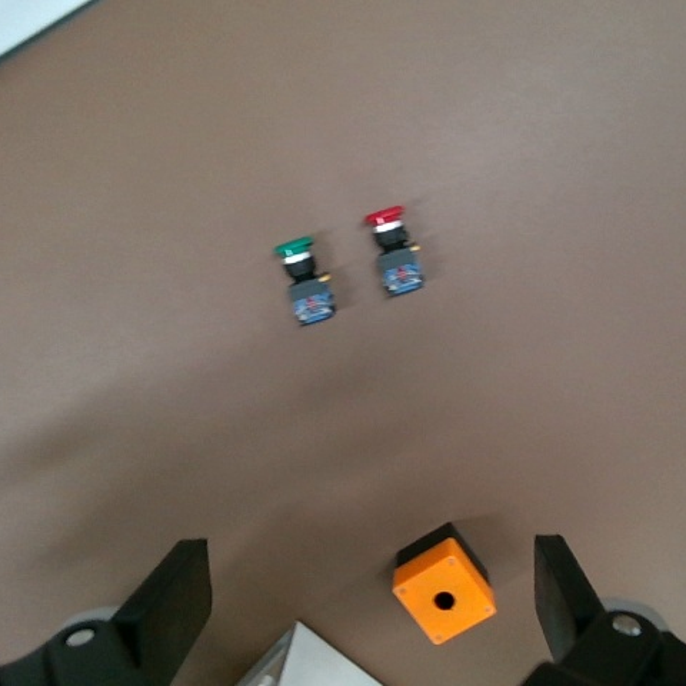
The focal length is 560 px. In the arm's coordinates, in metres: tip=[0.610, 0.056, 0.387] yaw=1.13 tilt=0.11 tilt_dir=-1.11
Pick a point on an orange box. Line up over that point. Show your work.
Orange box: pixel (442, 586)
Spot straight below the gripper: (421, 326)
Error right in the picture: about 0.022 m
Error up in the picture: about -0.250 m
Picture right, in the arm's axes = (cos(yaw), sin(yaw)) = (cos(1.13), sin(1.13)) = (0.427, 0.904)
Picture up, in the arm's axes = (-sin(yaw), cos(yaw)) = (-0.904, 0.427)
Move = error right * picture right + error up * picture up = 0.022 * (0.427, 0.904) + (-0.250) * (-0.904, 0.427) = (0.235, -0.087) m
Goal = tip + move = (0.610, 0.056) + (0.235, -0.087) = (0.845, -0.031) m
Length of the move = sqrt(0.235^2 + (-0.087)^2) = 0.251 m
Lined up before the move (within 0.02 m)? 0.251 >= 0.02, so no
